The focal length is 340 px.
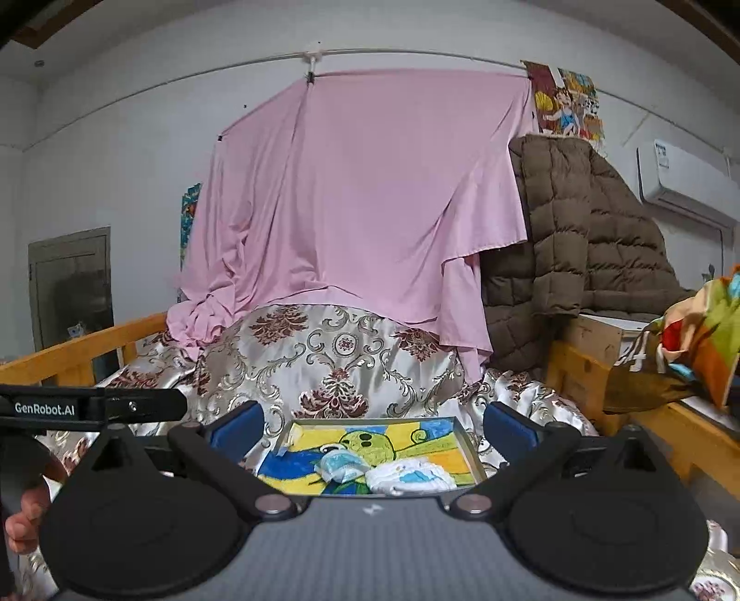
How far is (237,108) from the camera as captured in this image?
1.157 meters

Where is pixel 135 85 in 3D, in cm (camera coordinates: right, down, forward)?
(-124.4, -123.0, 112.5)

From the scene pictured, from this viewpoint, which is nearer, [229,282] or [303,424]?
[303,424]

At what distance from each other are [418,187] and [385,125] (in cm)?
27.9

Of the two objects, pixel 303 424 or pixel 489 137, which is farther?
pixel 489 137

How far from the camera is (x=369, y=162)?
1136 mm

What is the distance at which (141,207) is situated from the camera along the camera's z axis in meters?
1.243

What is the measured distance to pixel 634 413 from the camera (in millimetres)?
421

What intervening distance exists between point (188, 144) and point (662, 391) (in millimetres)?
1716

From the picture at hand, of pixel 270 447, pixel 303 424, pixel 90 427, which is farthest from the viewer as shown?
pixel 303 424

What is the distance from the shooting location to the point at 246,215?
1.186 metres

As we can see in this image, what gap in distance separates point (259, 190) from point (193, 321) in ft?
1.830

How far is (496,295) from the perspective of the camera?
0.880m

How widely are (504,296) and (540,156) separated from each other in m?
0.391

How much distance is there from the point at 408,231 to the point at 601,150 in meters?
0.976

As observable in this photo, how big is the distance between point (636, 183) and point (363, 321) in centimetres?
141.7

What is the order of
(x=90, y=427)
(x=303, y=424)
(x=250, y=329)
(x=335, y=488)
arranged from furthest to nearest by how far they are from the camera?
(x=250, y=329) > (x=303, y=424) > (x=335, y=488) > (x=90, y=427)

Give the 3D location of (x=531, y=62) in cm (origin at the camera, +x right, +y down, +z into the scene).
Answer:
(69.1, -114.4, 106.8)

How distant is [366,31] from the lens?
3.586 feet

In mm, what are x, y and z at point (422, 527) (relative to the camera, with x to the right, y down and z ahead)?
(8, 34, 49)

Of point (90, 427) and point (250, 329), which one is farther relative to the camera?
point (250, 329)

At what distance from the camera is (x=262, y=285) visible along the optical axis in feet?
3.870

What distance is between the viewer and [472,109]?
1.090 meters
